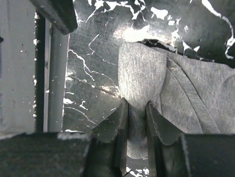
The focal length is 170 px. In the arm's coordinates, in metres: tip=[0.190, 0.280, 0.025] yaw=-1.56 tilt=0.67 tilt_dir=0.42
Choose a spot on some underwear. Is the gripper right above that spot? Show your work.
Underwear: at (195, 93)
Where the gripper would land: (144, 97)
Error right in the picture ≈ 0.047 m
Error up in the picture ≈ 0.013 m
Picture right, in the arm's axes = (cos(yaw), sin(yaw)) = (cos(-1.56), sin(-1.56)) = (0.011, -1.000)
Picture up, in the arm's axes = (-sin(yaw), cos(yaw)) = (1.000, 0.011)
Move = error right × picture right + error up × picture up = 0.047 × (0.011, -1.000) + 0.013 × (1.000, 0.011) = (0.014, -0.047) m
Target = tip + move = (0.190, 0.280) + (0.014, -0.047) = (0.204, 0.233) m
Length of the move = √(0.014² + (-0.047)²) = 0.049 m
Lined up (within 0.02 m)? 0.049 ≥ 0.02, so no
